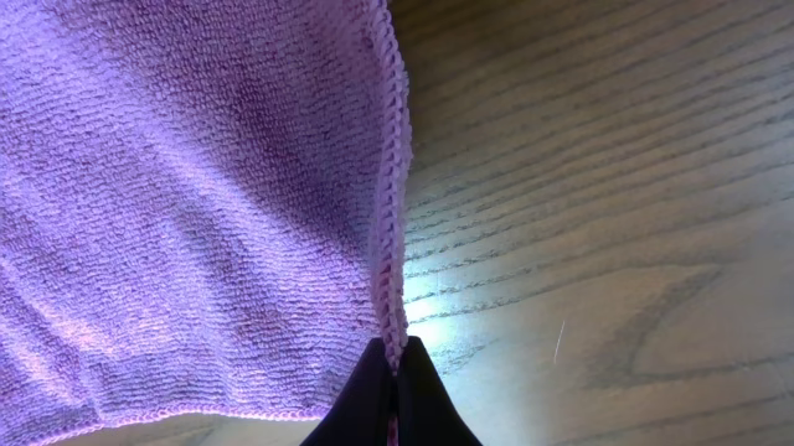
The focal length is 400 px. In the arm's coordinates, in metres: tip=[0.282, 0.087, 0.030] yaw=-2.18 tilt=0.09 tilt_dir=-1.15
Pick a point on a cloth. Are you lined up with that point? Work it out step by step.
Cloth: at (205, 154)
Spot straight below the gripper: (387, 282)
Offset right in the picture ≈ -0.052 m
Offset up in the picture ≈ 0.044 m
Picture right, in the arm's axes = (cos(yaw), sin(yaw)) = (cos(-2.18), sin(-2.18)) = (-0.572, -0.820)
Picture up, in the arm's axes = (-sin(yaw), cos(yaw)) = (0.820, -0.572)
Move = offset right * picture right + offset up * picture up = -0.052 * (-0.572, -0.820) + 0.044 * (0.820, -0.572) = (0.066, 0.017) m
New position = tip + move = (0.282, 0.087) + (0.066, 0.017) = (0.348, 0.104) m
Length of the move = sqrt(0.066^2 + 0.017^2) = 0.068 m
Lined up (within 0.02 m)? 0.068 >= 0.02, so no
